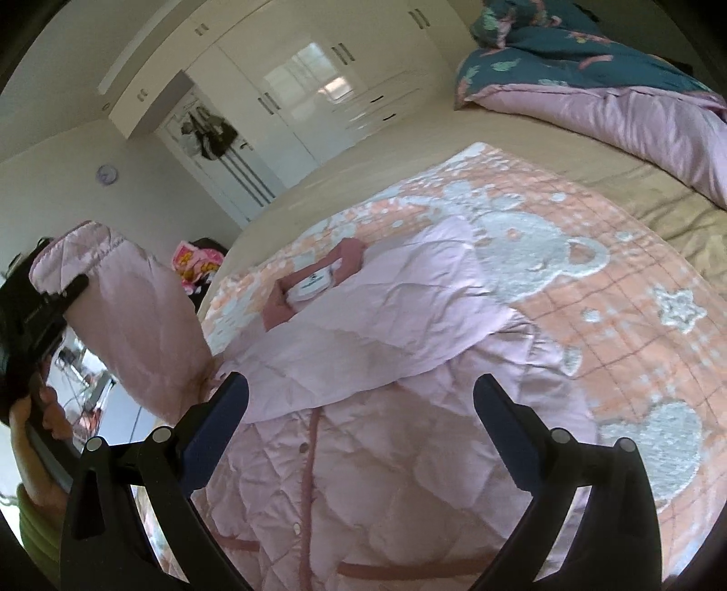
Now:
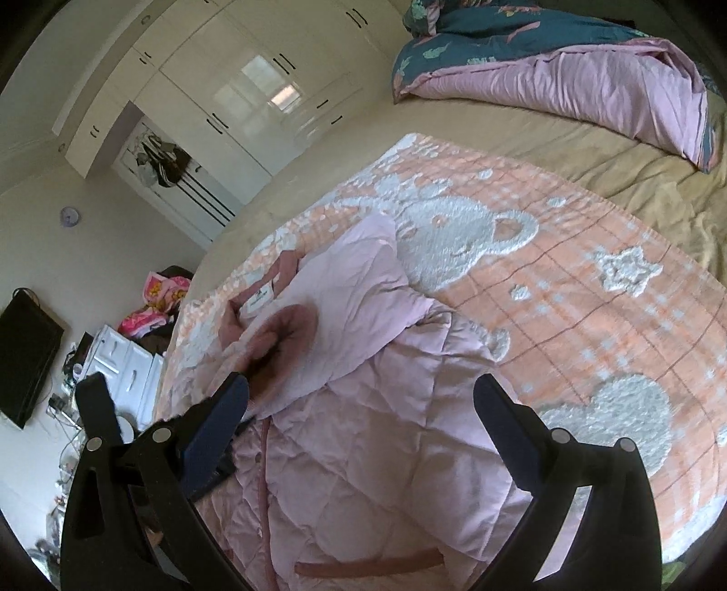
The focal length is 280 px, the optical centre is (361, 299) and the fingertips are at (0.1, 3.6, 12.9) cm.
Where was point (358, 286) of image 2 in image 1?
[443, 286]
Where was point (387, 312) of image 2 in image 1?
[474, 316]
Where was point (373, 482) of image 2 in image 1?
[446, 484]
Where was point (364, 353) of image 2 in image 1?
[447, 354]
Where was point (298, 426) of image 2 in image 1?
[359, 421]
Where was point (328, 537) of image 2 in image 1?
[385, 537]
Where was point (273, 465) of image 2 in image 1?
[324, 458]
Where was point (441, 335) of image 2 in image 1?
[525, 345]
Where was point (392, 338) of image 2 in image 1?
[475, 342]
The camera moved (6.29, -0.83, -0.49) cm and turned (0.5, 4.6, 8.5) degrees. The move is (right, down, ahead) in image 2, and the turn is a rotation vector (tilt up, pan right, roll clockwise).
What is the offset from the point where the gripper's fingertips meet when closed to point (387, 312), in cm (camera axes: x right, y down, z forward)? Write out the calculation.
Match in image 1: (474, 316)
Lens distortion: too large to triangulate
Depth by eye ~ 25.8 cm
Right of the camera = (x - centre x) * depth / focal length = (387 - 361) * 25.8 / 280 = 2.4 cm
Down from the camera = (y - centre y) * depth / focal length = (312 - 299) * 25.8 / 280 = 1.2 cm
From the fingertips = (right, down, depth) - fingertips = (2.4, 1.2, 25.8) - (0.1, 3.6, 12.9) = (2.3, -2.4, 12.9) cm
Between the fingers? no
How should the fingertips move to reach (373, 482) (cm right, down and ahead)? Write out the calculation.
Match in image 1: (446, 484)
Lens distortion: too large to triangulate
Depth by eye ~ 18.6 cm
Right of the camera ~ 0.9 cm
Down from the camera ~ 14.5 cm
From the fingertips = (right, down, depth) - fingertips = (0.9, 14.5, 18.6) - (0.1, 3.6, 12.9) = (0.8, 10.9, 5.7) cm
Between the fingers? no
